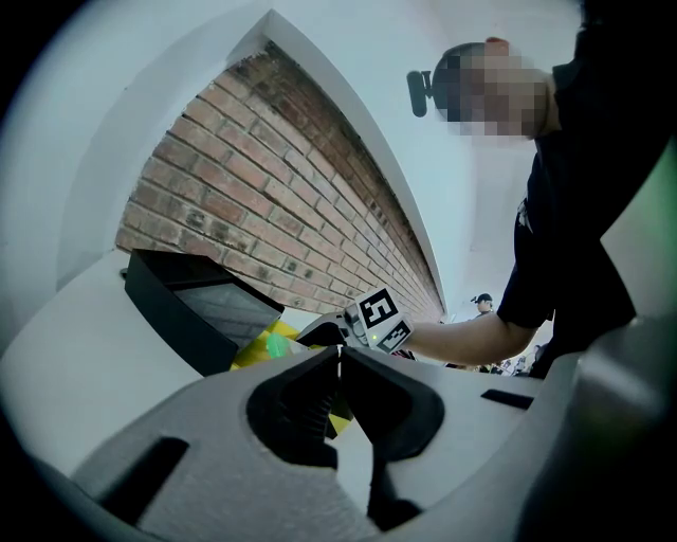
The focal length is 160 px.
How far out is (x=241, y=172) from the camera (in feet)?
1.14

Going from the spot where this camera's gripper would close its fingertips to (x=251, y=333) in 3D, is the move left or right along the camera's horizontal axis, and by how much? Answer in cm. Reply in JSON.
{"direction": "left", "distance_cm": 14.3}

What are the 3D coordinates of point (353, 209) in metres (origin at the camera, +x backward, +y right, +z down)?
(-0.648, 0.066, -0.250)

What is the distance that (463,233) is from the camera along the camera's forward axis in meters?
1.93

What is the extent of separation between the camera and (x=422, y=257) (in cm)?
137.4

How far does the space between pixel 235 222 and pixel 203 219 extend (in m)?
0.08

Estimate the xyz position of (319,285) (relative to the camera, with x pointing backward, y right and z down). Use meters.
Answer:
(-0.662, -0.076, 0.071)

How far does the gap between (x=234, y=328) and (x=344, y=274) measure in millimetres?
570

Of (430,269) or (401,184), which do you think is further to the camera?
(430,269)

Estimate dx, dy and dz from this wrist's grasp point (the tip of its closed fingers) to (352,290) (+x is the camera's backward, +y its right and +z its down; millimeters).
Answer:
(-714, 68, 63)

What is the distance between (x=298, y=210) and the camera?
497 mm

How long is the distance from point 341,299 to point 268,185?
583 mm

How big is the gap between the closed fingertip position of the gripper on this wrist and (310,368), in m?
0.04

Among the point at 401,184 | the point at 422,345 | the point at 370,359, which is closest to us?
the point at 370,359

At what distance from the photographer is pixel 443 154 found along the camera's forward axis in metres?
0.77

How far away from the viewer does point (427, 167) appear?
0.68 metres

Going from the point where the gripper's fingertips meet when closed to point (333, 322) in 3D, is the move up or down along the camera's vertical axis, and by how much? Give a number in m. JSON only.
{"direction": "down", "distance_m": 0.046}

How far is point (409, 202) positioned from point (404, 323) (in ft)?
2.27

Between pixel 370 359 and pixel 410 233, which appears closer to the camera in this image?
pixel 370 359

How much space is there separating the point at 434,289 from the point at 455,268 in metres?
0.56

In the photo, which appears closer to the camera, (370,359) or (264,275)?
(370,359)

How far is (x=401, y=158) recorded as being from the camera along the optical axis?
0.52m

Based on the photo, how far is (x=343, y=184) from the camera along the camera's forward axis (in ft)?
1.88

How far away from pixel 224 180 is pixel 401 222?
0.91m

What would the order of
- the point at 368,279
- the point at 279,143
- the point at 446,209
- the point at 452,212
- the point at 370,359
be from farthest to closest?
the point at 452,212, the point at 446,209, the point at 368,279, the point at 279,143, the point at 370,359

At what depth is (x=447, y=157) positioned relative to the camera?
832 mm

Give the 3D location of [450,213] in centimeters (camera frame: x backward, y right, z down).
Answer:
(-114.7, 94.2, -46.4)
